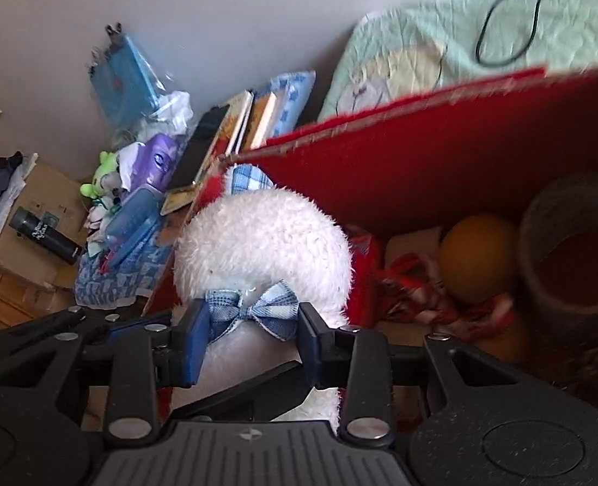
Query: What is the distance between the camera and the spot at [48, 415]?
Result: 5.3 centimetres.
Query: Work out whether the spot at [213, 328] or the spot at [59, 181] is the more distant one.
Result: The spot at [59, 181].
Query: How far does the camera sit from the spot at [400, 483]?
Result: 4.8 centimetres.
